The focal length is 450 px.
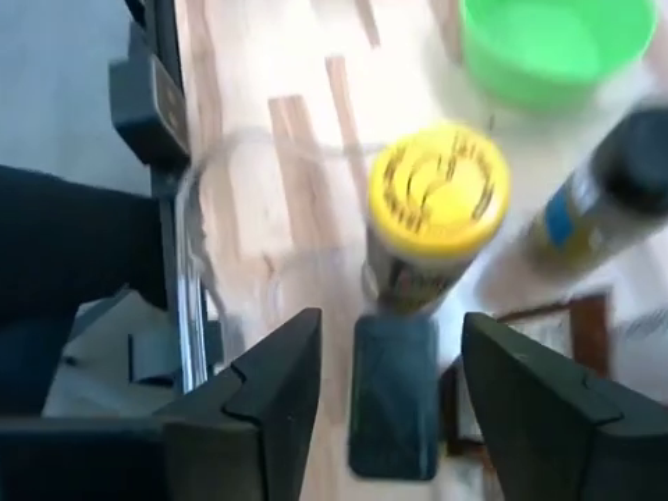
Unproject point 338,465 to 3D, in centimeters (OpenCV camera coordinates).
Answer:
(0.3, 10.8, 22.7)

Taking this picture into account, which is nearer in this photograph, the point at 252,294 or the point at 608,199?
the point at 608,199

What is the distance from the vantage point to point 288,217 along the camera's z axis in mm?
275

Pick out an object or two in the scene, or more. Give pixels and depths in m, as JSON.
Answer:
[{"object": "yellow-lidded jar", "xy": [437, 209], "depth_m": 0.148}, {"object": "dark-lidded jar", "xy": [631, 176], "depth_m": 0.163}]

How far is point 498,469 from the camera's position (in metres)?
0.08

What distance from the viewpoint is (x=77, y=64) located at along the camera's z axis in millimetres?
1359

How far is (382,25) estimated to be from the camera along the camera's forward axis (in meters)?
0.32

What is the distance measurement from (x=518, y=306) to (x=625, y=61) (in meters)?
0.16

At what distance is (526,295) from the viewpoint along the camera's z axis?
254 mm

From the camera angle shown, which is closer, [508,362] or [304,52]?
[508,362]

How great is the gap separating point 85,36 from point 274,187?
146.2 centimetres

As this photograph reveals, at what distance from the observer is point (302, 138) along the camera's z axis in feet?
0.96

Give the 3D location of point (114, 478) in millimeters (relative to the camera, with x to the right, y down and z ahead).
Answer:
(-17, 18, 36)

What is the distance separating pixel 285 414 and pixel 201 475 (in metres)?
0.03

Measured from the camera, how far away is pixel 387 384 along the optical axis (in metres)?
0.15

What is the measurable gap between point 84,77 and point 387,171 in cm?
148.1

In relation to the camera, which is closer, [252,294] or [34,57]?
[252,294]

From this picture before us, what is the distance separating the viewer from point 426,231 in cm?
14.7
